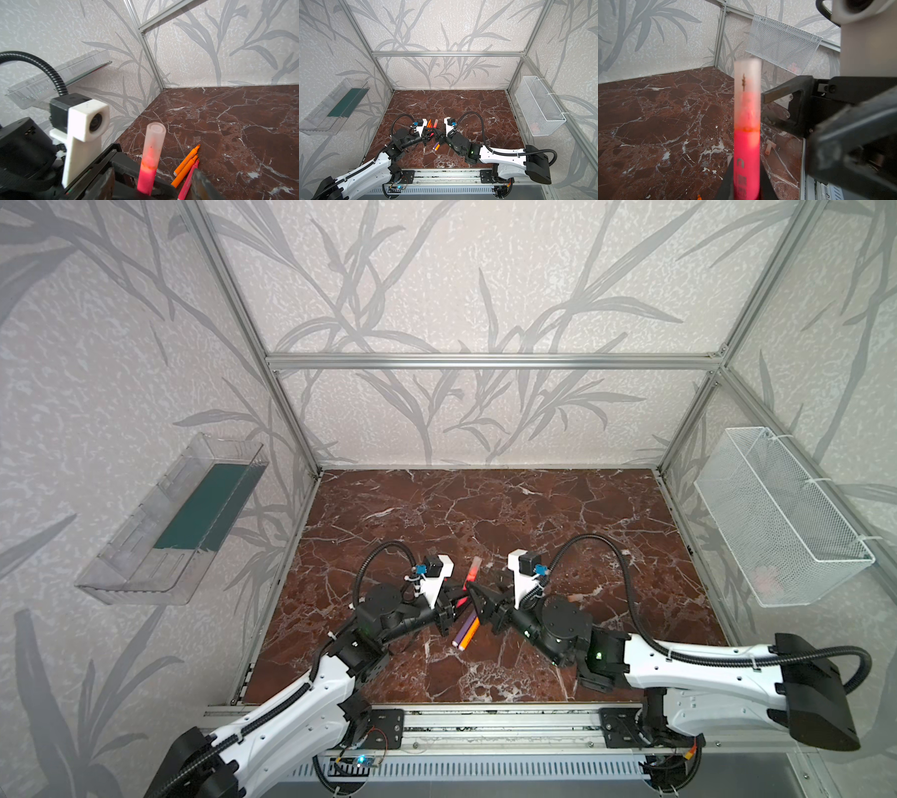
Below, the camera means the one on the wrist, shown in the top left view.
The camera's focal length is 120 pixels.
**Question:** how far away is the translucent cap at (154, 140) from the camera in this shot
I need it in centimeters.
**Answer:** 9.2 centimeters.

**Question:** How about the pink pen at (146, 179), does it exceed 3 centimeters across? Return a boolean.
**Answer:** False

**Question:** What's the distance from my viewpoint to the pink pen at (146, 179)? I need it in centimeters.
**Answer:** 10.6 centimeters.

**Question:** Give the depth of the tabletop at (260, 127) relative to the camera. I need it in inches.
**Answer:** 13.9 inches.

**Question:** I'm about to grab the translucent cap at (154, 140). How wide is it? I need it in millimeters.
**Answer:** 15 millimeters.

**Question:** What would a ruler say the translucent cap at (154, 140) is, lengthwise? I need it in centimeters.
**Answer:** 3.7 centimeters.

